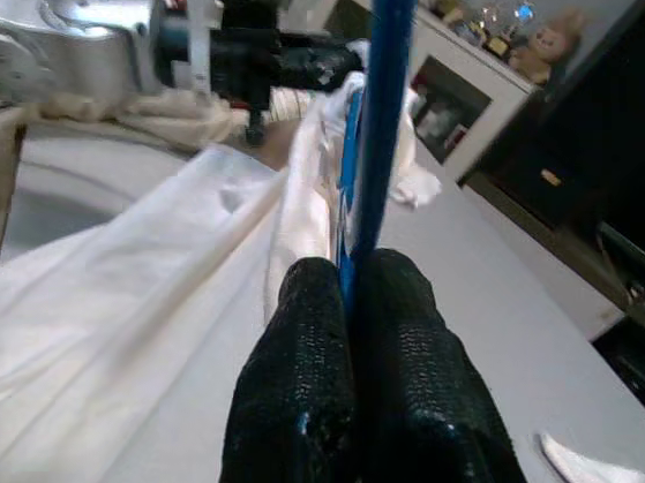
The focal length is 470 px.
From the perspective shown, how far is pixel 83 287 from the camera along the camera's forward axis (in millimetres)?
304

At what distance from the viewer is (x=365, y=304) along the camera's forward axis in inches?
3.09

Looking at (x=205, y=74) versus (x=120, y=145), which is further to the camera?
(x=120, y=145)

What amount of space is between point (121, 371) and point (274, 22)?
0.237 metres

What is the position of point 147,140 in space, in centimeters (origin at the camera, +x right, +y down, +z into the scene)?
(-18.3, -10.6, 47.5)

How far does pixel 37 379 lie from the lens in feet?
0.831

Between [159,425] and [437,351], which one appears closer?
[437,351]

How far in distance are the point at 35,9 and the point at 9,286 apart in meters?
0.162

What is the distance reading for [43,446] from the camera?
9.16 inches

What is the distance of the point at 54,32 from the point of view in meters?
0.240

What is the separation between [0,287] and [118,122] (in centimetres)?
23.3

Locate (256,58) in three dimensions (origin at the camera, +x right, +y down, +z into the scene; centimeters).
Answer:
(-4.0, -11.0, 27.4)

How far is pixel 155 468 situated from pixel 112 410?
4.0 centimetres

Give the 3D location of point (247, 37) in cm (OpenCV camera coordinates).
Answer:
(-4.5, -12.1, 27.1)

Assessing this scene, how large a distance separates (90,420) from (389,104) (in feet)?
0.860

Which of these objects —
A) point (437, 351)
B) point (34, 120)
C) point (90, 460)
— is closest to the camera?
point (437, 351)

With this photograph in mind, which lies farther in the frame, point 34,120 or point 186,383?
point 34,120

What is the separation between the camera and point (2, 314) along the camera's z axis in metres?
0.267

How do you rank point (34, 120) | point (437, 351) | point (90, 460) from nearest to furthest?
point (437, 351)
point (90, 460)
point (34, 120)

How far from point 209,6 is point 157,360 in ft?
0.718

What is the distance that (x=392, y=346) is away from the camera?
0.218 ft

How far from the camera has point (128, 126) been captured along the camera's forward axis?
0.463 metres

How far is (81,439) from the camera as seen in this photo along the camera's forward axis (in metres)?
0.244
